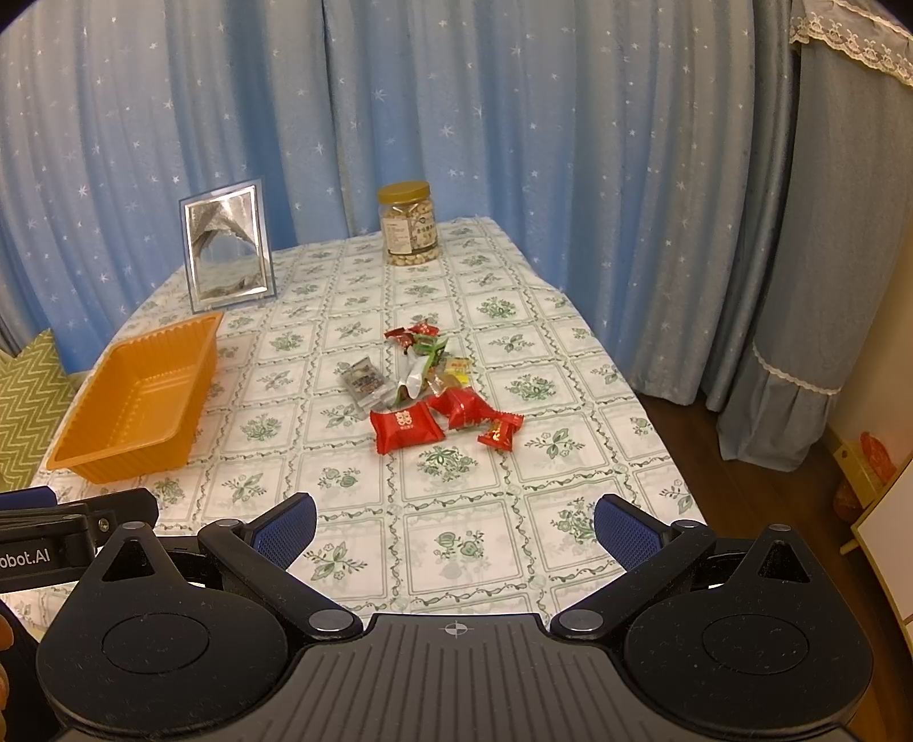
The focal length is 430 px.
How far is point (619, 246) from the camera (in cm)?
101.5
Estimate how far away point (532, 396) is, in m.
0.449
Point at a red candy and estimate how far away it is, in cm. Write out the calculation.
Pixel: (410, 426)
Edge pixels: (376, 433), (434, 420)
Size in pixels = √((434 - 376)² + (433 - 420)²) = 59 px
Actual size ≈ 5.9 cm
Depth = focal length · actual size / size in pixels = 430 · 5.9 / 59 = 43.0 cm
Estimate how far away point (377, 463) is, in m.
0.392
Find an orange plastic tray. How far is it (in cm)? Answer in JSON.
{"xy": [131, 423], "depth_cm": 46.3}
